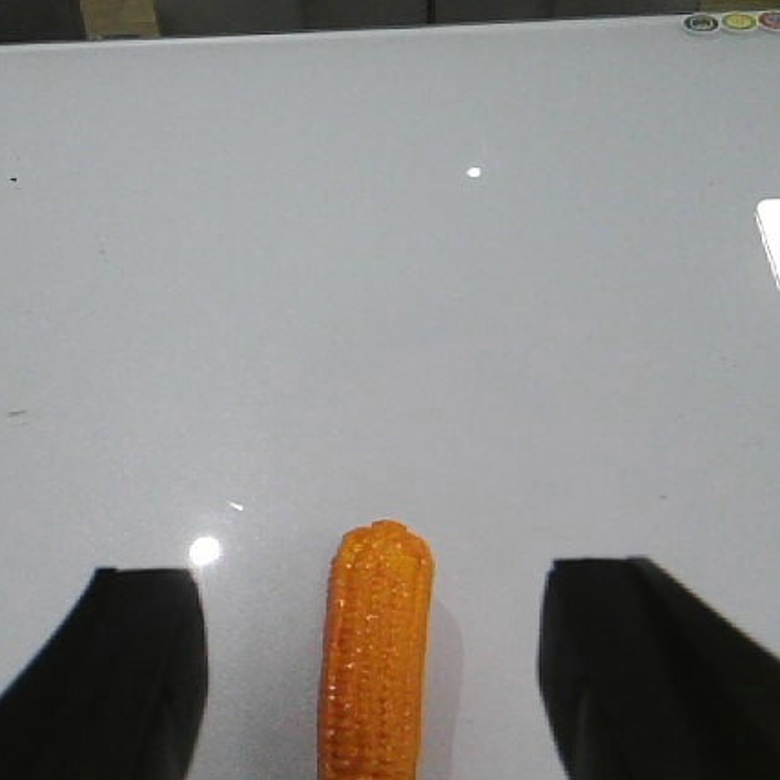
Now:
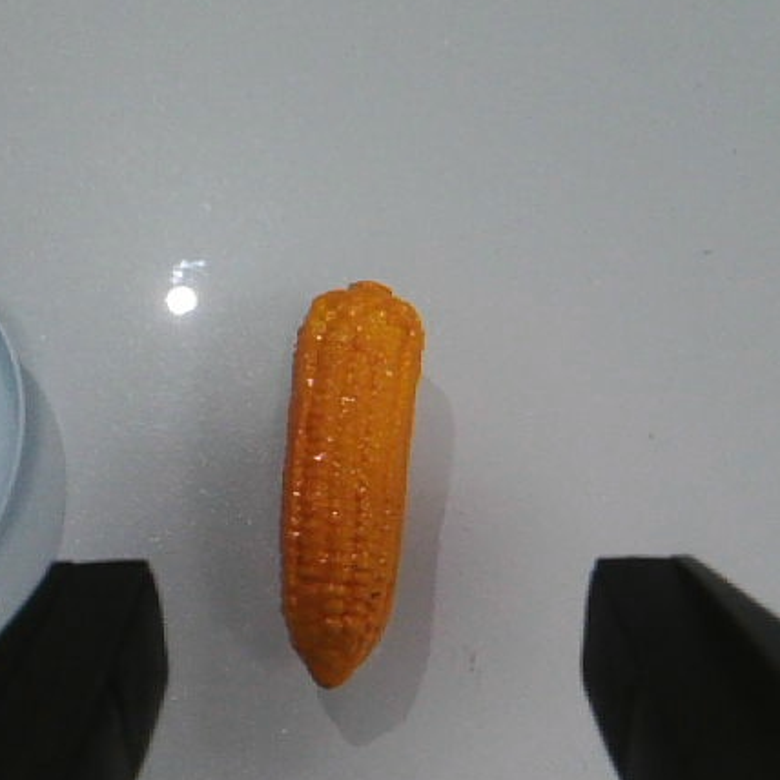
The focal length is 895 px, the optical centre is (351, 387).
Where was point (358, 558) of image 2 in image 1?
[383, 752]
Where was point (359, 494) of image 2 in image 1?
[383, 697]
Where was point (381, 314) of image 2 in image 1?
[398, 546]
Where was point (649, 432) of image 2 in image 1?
hidden
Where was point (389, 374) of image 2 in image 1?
[405, 595]
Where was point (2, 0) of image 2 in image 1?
[99, 308]
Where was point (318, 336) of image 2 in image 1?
[347, 564]
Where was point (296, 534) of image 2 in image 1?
[331, 733]
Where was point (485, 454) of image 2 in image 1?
[489, 668]
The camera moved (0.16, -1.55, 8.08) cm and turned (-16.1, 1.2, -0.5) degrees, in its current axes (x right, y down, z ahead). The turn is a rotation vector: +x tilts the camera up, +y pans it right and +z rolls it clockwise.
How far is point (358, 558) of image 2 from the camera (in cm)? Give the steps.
Match in image 1: (383, 752)
Lens distortion: small
With the camera's turn undone = (383, 752) rotated by (16.1, -1.2, 0.5) degrees = (361, 482)
Parallax in y = 482 - 558 = -76 px
Pixels from centre = 482 - 387 = 95 px
Depth = (focal length · move down - pixels from centre · move ahead) / parallax = (895 · (-1.55) - 95 · 8.08) / (-76) = (-1387.25 - 767.6) / (-76) = -2154.85 / (-76) = 28.4 cm
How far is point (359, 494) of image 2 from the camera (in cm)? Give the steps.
Match in image 1: (383, 697)
Lens distortion: small
With the camera's turn undone = (383, 697) rotated by (16.1, -1.2, 0.5) degrees = (361, 434)
Parallax in y = 434 - 494 = -60 px
Pixels from centre = 434 - 387 = 47 px
Depth = (focal length · move down - pixels from centre · move ahead) / parallax = (895 · (-1.55) - 47 · 8.08) / (-60) = (-1387.25 - 379.76) / (-60) = -1767.01 / (-60) = 29.5 cm
